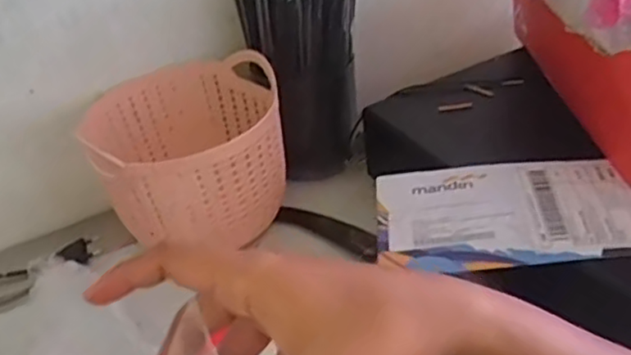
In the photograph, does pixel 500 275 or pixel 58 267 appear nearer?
pixel 500 275

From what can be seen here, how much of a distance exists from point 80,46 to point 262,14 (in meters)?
0.174

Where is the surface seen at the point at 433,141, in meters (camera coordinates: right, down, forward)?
(0.103, -0.032, 0.569)

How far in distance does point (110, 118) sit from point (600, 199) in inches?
17.72

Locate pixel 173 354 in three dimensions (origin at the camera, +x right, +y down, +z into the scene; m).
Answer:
(-0.064, 0.079, 0.291)

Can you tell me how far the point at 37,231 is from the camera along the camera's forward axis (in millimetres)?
651

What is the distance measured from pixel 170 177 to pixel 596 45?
336 mm

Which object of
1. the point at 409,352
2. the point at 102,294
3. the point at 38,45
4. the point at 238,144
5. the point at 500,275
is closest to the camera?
the point at 409,352

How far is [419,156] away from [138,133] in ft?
0.960

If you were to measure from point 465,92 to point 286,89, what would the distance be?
0.574 ft

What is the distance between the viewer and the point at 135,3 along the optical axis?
0.616m

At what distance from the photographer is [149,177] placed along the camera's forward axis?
1.743ft

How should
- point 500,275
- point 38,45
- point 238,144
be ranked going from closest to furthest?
point 500,275, point 238,144, point 38,45

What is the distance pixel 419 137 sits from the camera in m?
0.577

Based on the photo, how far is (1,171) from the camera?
62.5 cm

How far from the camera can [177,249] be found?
278 mm

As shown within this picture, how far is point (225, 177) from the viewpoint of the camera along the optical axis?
0.548m

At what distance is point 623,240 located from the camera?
1.433ft

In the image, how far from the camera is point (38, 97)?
0.614 meters

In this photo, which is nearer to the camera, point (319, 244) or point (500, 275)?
point (500, 275)

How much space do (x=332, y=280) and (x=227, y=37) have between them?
44.5 cm

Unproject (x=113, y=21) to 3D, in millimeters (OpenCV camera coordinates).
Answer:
(-191, -148, 617)

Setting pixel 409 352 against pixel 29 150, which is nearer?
pixel 409 352
